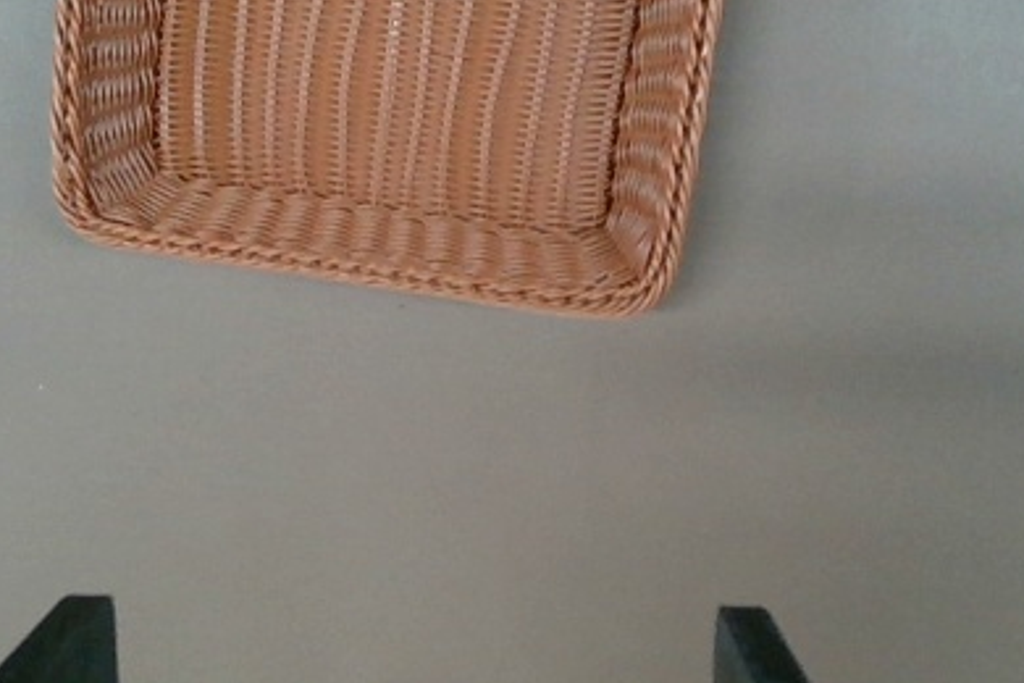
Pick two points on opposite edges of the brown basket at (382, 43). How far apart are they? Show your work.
Real span ≈ 34.5 cm
Edge pixels: (60, 1), (705, 90)
Span in the image = √((705 - 60)² + (90 - 1)²) = 651 px
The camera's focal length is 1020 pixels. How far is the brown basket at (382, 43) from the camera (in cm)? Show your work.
Distance = focal length · real span / span in the image = 1020 · 34.5 / 651 = 54.1 cm
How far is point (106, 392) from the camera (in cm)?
64.1
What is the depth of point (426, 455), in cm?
63.8
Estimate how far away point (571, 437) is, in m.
0.631
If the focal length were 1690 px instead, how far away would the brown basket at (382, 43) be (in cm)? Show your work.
Distance = focal length · real span / span in the image = 1690 · 34.5 / 651 = 89.6 cm
